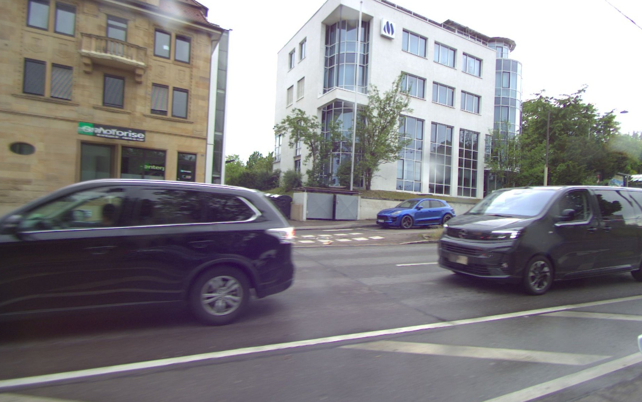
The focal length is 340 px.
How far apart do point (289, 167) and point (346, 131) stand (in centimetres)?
531

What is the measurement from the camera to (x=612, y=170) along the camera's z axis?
37836 mm

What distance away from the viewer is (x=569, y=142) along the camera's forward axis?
117 ft

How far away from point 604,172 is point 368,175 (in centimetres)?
3018

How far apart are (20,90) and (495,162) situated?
3719 cm

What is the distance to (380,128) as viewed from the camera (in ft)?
77.3

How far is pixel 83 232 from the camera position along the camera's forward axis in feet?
11.3

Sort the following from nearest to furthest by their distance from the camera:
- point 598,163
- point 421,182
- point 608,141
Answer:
1. point 421,182
2. point 598,163
3. point 608,141

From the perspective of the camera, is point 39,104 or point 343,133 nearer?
point 39,104

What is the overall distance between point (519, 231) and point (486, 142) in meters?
29.2

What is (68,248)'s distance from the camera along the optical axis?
3500mm

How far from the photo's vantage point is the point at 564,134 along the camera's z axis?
118 feet

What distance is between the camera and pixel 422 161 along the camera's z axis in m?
29.0

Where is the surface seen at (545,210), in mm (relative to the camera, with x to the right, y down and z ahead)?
(3890, 164, 5869)

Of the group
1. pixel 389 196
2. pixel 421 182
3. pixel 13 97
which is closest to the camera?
pixel 13 97

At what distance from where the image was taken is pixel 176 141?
20.4 m

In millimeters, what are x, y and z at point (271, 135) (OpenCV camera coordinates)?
(-5134, -6527, 35704)

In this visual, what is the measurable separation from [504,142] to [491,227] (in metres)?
28.9

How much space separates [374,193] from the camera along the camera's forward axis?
22.3 m

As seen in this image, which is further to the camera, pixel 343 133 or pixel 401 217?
pixel 343 133

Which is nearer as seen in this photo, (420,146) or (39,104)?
(39,104)

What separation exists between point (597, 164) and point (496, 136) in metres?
12.6

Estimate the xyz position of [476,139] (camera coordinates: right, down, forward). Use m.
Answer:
(14.88, -5.64, 32.48)
